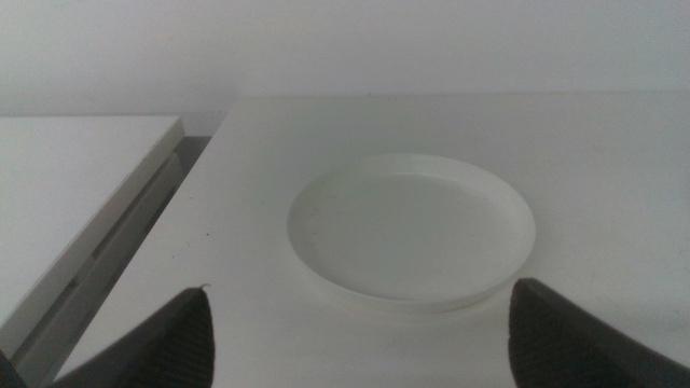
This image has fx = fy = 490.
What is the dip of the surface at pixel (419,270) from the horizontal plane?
approximately 0 degrees
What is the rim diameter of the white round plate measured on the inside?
approximately 7 inches
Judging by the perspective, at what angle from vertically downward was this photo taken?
approximately 56 degrees
